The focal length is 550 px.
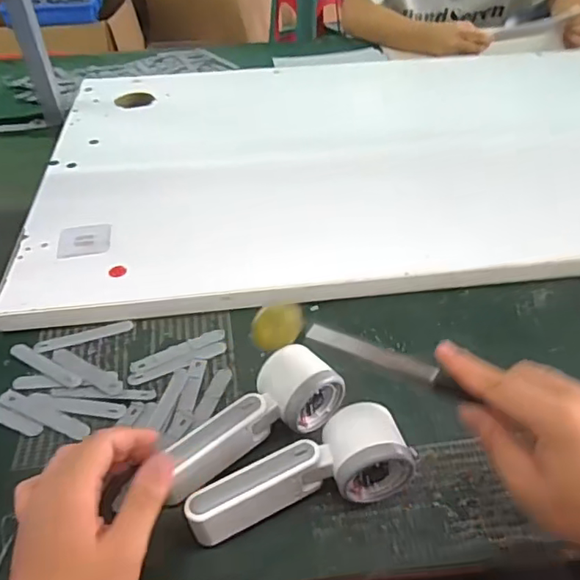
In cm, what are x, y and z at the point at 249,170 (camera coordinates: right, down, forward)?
(-6.1, -18.1, 84.3)

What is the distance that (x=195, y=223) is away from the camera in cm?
70.0

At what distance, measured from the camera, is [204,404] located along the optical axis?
0.493 meters

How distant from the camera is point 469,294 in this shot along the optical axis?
597mm

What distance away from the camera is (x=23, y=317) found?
0.557 meters

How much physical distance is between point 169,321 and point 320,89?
587 mm

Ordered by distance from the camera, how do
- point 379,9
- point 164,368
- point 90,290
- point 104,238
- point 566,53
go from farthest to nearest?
point 379,9 → point 566,53 → point 104,238 → point 90,290 → point 164,368

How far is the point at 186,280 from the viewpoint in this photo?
24.35 inches

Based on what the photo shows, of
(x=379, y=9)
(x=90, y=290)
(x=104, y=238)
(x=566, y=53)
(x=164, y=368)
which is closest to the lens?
(x=164, y=368)

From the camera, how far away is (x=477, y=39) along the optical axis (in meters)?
1.026

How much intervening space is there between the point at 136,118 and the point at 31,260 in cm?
35.4

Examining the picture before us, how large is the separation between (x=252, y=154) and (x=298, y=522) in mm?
611

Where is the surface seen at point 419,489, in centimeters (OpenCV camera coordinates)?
(10.1, 15.6, 43.4)

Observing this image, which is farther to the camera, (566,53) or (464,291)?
(566,53)

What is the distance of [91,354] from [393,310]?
1.014 feet

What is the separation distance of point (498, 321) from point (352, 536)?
0.907ft

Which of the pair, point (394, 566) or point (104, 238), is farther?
point (104, 238)

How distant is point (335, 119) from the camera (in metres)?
0.973

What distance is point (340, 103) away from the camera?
980 mm

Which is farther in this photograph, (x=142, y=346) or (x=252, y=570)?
(x=142, y=346)

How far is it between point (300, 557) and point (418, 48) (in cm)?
100.3

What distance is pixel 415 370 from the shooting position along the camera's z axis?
38.5 centimetres

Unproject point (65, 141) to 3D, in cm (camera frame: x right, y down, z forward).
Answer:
(-33.0, -21.9, 81.6)
